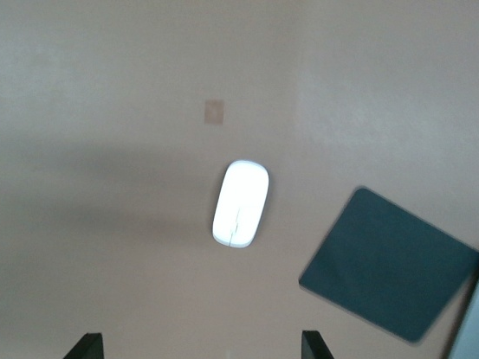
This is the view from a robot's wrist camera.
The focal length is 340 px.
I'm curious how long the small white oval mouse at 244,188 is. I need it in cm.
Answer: 11.6 cm
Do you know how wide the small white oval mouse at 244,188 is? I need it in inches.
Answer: 2.3 in
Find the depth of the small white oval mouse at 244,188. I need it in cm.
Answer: 43.3 cm
